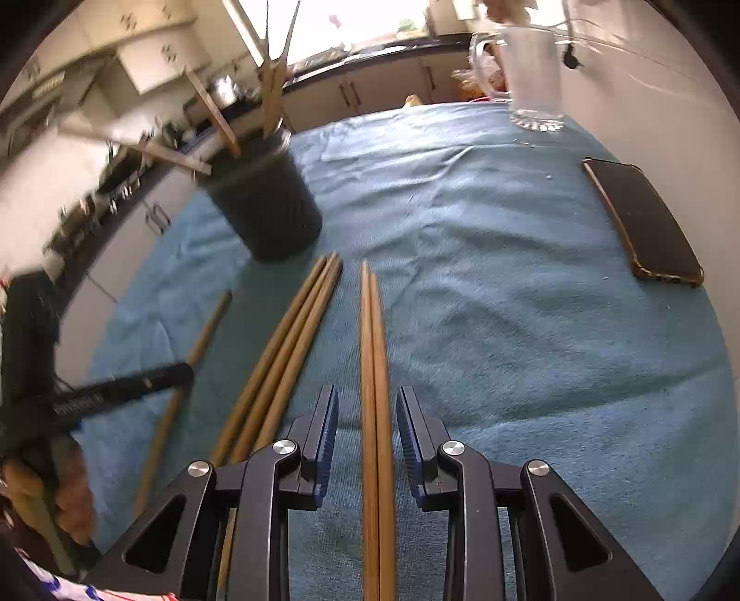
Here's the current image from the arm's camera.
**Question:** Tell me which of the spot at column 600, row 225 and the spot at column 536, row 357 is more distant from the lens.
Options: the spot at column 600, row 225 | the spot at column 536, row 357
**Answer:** the spot at column 600, row 225

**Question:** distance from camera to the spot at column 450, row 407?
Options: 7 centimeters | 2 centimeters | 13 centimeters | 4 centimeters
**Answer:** 13 centimeters

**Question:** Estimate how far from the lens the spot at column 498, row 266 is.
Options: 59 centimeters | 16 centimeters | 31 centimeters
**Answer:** 16 centimeters

